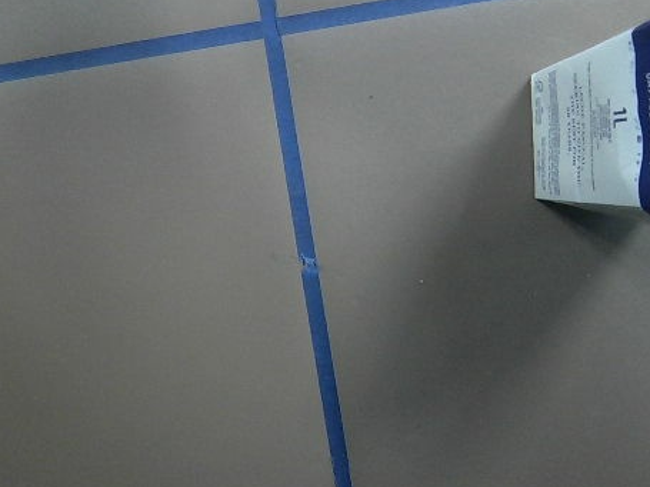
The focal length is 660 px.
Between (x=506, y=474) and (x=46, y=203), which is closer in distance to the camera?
(x=46, y=203)

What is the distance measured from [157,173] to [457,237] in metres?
0.17

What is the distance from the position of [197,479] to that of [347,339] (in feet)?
0.40

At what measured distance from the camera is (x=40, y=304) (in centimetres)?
37.6

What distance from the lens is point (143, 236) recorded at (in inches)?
14.75

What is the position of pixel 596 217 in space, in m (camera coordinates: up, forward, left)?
(0.015, 0.384, -0.153)

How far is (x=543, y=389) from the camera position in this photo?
39.3 cm

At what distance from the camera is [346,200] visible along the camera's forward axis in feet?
1.24

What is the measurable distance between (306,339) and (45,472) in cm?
17.4

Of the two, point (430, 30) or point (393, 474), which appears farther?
point (393, 474)

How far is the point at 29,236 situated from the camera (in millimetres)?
372

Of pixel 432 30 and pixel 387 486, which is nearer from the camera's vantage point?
pixel 432 30

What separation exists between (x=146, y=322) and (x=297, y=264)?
94 mm

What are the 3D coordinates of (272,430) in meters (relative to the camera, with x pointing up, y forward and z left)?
(-0.109, 0.390, 0.031)

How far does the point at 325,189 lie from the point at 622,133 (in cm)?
15.6

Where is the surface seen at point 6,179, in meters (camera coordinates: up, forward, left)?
(0.037, 0.368, 0.181)

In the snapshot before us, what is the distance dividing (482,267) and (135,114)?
215 mm

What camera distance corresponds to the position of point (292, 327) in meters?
0.38

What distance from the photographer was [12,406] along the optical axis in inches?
15.05

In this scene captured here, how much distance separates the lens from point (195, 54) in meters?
0.36

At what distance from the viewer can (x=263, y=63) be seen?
367mm
